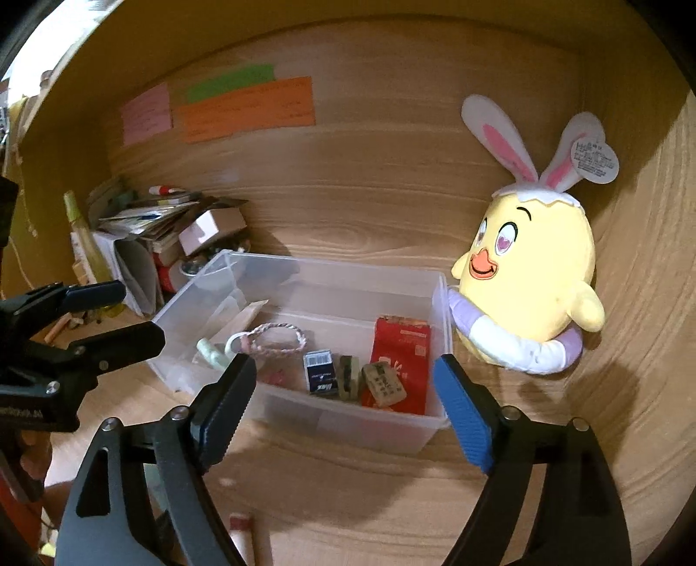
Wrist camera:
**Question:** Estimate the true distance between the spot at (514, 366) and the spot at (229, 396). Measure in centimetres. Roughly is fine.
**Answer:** Best guess: 19 centimetres.

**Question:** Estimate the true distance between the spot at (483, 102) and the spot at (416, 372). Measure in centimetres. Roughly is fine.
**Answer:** Best guess: 27 centimetres.

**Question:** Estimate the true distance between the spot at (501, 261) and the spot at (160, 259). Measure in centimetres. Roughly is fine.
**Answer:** Best guess: 41 centimetres.

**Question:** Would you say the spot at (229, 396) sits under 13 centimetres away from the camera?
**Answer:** Yes.

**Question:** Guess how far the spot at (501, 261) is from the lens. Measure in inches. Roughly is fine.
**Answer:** I'd estimate 8 inches.

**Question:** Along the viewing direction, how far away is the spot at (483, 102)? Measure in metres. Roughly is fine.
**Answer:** Roughly 0.20 metres from the viewpoint.

